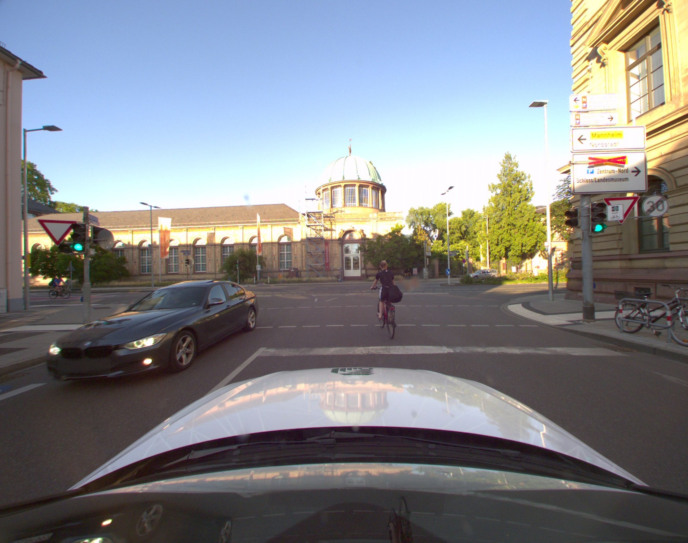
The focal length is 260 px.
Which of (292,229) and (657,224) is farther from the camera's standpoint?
(292,229)

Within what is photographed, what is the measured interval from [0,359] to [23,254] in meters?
10.9

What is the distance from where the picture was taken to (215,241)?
43.1 meters

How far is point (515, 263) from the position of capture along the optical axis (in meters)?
42.4

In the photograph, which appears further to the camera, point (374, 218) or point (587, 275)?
point (374, 218)

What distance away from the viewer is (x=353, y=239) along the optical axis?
4106 cm

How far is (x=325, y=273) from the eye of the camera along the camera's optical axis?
128 feet

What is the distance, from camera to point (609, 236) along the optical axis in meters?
9.65

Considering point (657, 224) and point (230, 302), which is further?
point (657, 224)

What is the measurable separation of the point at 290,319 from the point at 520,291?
15.8 m

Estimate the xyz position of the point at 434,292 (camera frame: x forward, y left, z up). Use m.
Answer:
(17.26, -5.78, -1.50)

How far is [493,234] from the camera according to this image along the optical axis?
41.0m

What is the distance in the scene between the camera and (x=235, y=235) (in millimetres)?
42849

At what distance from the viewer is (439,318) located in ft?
27.8

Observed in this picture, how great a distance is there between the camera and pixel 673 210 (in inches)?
303

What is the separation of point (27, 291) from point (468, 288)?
2581 centimetres

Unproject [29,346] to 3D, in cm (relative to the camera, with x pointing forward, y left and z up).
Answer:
(583, 723, -172)

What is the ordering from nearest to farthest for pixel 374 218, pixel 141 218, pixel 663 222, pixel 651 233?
pixel 663 222, pixel 651 233, pixel 374 218, pixel 141 218

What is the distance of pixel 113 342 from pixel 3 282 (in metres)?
13.5

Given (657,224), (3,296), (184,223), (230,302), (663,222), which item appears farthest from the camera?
(184,223)

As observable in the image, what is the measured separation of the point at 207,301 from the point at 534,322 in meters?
8.90

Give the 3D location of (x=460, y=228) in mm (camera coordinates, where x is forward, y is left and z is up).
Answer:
(67507, -29415, 10830)

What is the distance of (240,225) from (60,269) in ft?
80.1
